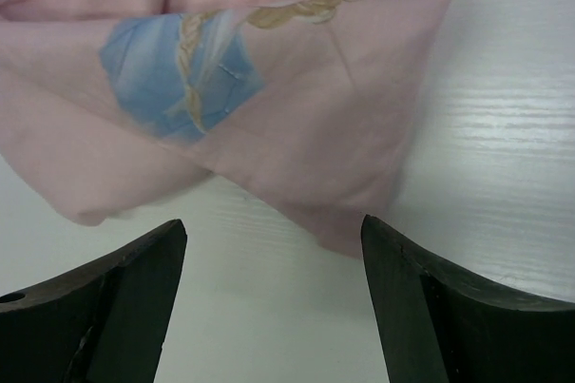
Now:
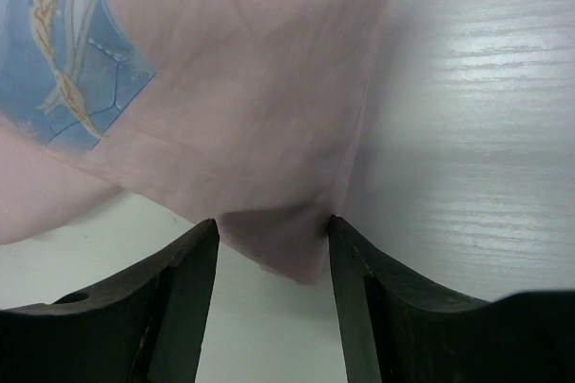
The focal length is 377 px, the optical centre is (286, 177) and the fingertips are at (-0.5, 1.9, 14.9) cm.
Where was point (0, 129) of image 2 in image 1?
[124, 128]
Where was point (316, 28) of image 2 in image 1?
[386, 59]
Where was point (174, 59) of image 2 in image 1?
[281, 77]
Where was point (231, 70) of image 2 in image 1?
[321, 84]
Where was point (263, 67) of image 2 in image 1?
[346, 83]
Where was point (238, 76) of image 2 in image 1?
[326, 88]
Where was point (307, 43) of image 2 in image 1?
[378, 69]
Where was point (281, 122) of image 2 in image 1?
[353, 123]
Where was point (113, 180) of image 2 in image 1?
[208, 166]
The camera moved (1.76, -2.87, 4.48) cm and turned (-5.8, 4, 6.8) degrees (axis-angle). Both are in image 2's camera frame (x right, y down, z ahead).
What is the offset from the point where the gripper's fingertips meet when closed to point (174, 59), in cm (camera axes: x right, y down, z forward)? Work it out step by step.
In image 1: (281, 77)
Lens distortion: small
Corrected for the turn = (281, 77) rotated by (5.8, -4, -6.8) degrees = (239, 37)
Shift in x = 239 - 174 = 65 px
Pixels from centre = 239 - 286 = -47 px
Depth = (focal length · move right - pixels from centre · move ahead) / shift = (377 · 1.76 - (-47) · 4.48) / 65 = (663.52 - (-210.56)) / 65 = 874.08 / 65 = 13.4 cm
Right of the camera = (x - centre x) · depth / focal length = (174 - 286) · 13.4 / 377 = -4.0 cm
Down from the camera = (y - centre y) · depth / focal length = (59 - 177) · 13.4 / 377 = -4.2 cm
From the fingertips = (right, down, depth) - fingertips = (-4.0, -4.2, 13.4) - (-0.5, 1.9, 14.9) = (-3.5, -6.1, -1.5) cm
Is that point where the fingertips would close? no
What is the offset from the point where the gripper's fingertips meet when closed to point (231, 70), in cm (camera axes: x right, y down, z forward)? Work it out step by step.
In image 1: (321, 84)
Lens distortion: small
Corrected for the turn = (321, 84) rotated by (5.8, -4, -6.8) degrees = (281, 41)
Shift in x = 281 - 231 = 50 px
Pixels from centre = 281 - 286 = -5 px
Depth = (focal length · move right - pixels from centre · move ahead) / shift = (377 · 1.76 - (-5) · 4.48) / 50 = (663.52 - (-22.4)) / 50 = 685.92 / 50 = 13.7 cm
Right of the camera = (x - centre x) · depth / focal length = (231 - 286) · 13.7 / 377 = -2.0 cm
Down from the camera = (y - centre y) · depth / focal length = (70 - 177) · 13.7 / 377 = -3.9 cm
From the fingertips = (right, down, depth) - fingertips = (-2.0, -3.9, 13.7) - (-0.5, 1.9, 14.9) = (-1.5, -5.8, -1.2) cm
Is that point where the fingertips would close? no
